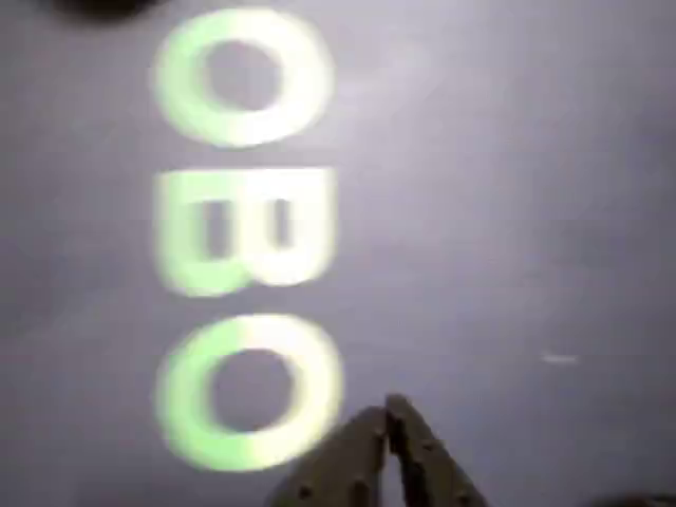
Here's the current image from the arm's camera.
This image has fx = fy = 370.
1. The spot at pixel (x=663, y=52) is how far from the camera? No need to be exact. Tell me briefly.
5 inches, roughly.
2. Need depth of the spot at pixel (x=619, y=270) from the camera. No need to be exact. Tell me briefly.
5 inches.
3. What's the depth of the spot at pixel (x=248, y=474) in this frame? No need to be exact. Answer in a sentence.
It's roughly 4 inches from the lens.
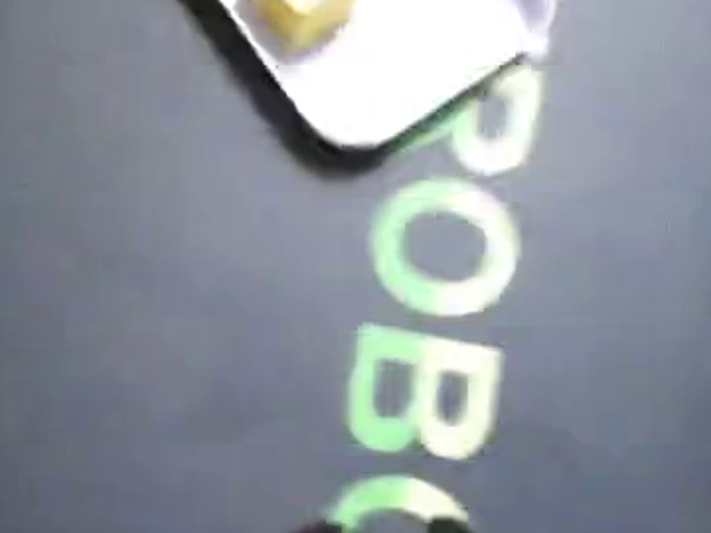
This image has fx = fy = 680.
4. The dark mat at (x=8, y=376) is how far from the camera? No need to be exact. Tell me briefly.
7 inches, roughly.
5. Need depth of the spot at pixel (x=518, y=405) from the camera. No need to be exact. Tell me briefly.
8 inches.
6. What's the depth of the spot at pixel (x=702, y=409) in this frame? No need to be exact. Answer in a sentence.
It's roughly 8 inches from the lens.
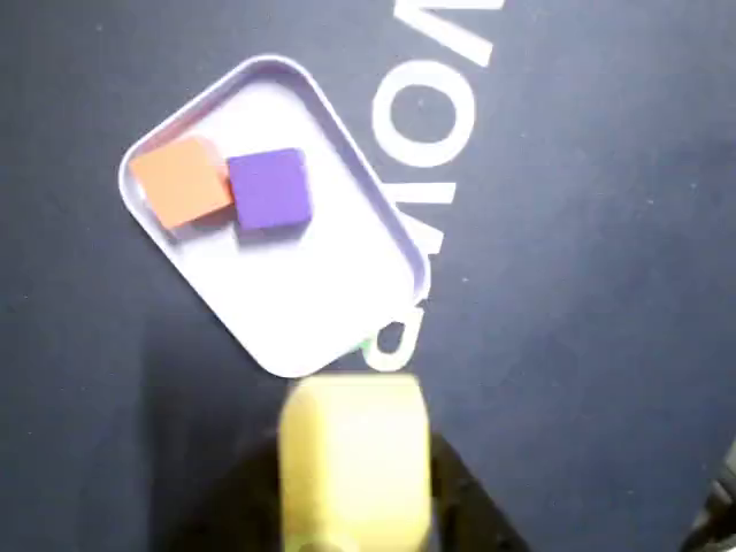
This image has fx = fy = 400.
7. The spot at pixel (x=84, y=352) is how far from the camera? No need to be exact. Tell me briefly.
7 inches, roughly.
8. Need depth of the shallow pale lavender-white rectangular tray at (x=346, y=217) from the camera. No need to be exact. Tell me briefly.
7 inches.
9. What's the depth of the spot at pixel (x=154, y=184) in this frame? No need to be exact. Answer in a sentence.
It's roughly 5 inches from the lens.
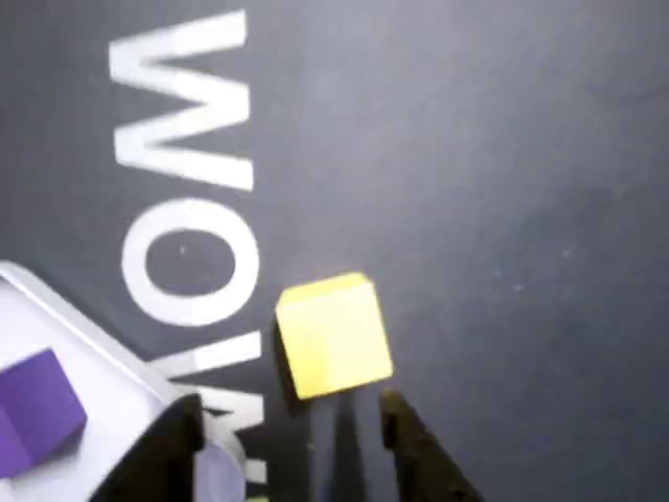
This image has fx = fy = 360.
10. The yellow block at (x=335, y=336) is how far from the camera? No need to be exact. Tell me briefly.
4 inches, roughly.
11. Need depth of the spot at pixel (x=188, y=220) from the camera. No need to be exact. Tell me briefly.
5 inches.
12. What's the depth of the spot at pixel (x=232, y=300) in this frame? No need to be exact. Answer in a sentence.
It's roughly 5 inches from the lens.
